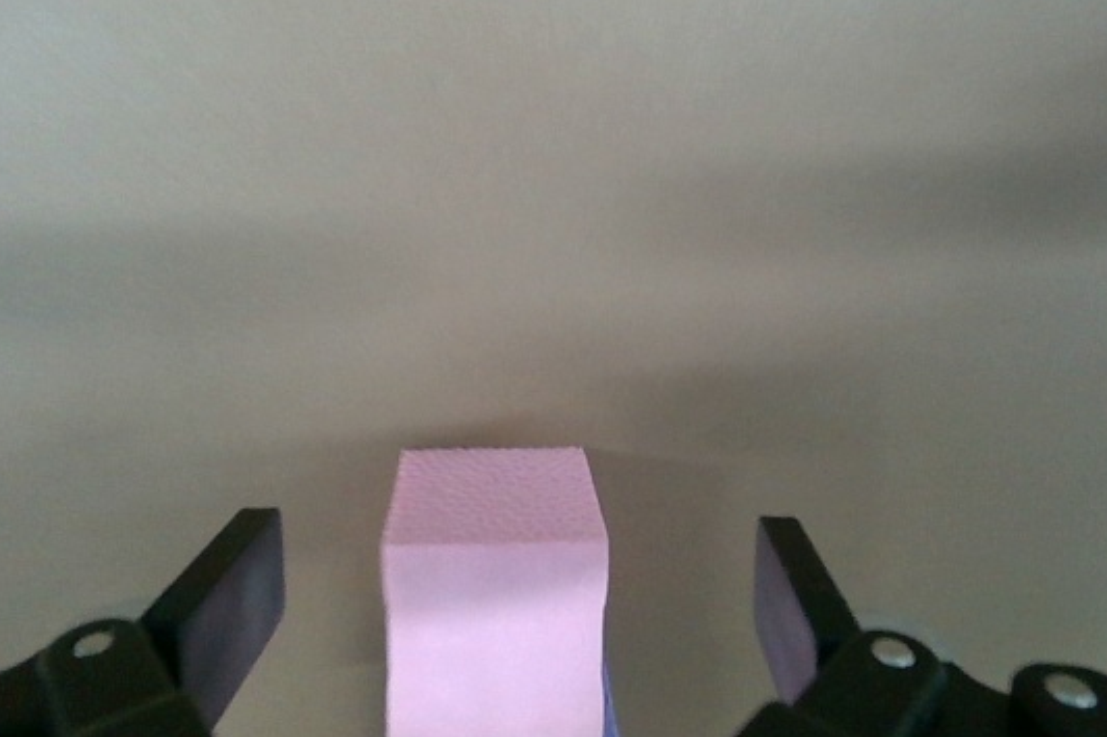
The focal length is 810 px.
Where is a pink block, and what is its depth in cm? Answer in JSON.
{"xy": [493, 553], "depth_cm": 19.4}
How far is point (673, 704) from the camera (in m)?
0.28
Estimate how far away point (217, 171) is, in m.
0.23
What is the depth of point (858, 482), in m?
0.28
